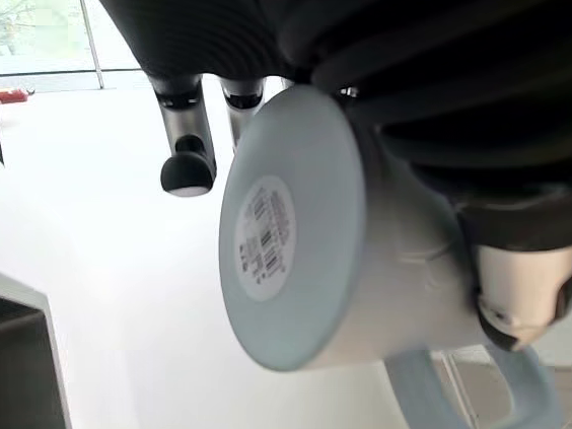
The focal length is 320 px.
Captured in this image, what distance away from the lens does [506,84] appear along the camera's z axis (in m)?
0.043

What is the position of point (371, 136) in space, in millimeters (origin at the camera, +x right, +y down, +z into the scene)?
(18, -16, 66)

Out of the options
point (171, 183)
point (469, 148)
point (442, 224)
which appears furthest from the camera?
point (171, 183)

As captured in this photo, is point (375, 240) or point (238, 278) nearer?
point (375, 240)

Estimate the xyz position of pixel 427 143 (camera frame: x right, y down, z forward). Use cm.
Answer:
(2.4, -1.2, 5.3)

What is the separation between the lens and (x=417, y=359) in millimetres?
86

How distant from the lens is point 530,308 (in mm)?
69

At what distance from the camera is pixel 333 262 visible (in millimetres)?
69

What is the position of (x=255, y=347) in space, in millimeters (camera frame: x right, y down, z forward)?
(-9, 37, 89)

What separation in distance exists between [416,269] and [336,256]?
0.75 inches

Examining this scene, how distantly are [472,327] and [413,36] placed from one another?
74 mm

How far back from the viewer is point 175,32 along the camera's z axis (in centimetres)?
7.7

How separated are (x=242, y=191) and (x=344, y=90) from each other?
48mm

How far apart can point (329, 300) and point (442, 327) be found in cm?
3.5

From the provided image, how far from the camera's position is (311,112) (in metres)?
0.078

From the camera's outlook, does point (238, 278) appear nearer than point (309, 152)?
No

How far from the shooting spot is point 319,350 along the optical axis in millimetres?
72

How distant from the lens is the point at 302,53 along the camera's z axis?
0.061 m

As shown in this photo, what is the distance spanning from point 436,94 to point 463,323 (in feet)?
0.205

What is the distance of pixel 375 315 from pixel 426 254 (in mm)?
18

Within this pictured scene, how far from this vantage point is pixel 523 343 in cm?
8.1

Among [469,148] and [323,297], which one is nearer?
[469,148]

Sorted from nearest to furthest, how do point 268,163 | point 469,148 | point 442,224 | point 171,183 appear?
point 469,148 → point 442,224 → point 268,163 → point 171,183
